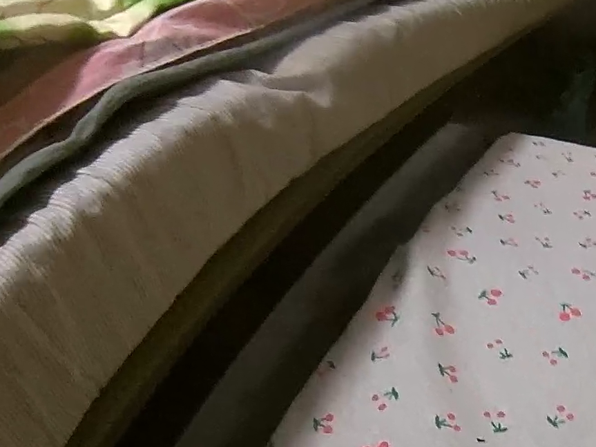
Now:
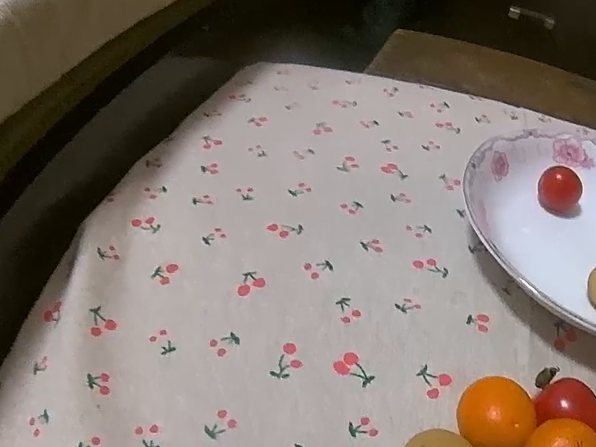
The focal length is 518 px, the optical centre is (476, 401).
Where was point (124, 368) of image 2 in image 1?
[468, 364]
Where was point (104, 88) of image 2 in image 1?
[410, 134]
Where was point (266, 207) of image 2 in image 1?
[564, 254]
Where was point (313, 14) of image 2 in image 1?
[536, 93]
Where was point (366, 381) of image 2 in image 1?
out of view
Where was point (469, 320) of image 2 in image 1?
out of view
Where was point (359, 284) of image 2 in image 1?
out of view
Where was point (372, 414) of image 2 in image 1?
out of view
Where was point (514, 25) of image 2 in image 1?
out of view
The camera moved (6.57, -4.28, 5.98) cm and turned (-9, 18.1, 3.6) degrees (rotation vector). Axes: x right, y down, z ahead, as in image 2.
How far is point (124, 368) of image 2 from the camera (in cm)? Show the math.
Match in image 1: (468, 364)
Lens distortion: too large to triangulate
Estimated depth ≈ 19.0 cm
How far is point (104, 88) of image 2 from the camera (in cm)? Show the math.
Match in image 1: (410, 134)
Lens distortion: too large to triangulate
Estimated depth ≈ 20.1 cm
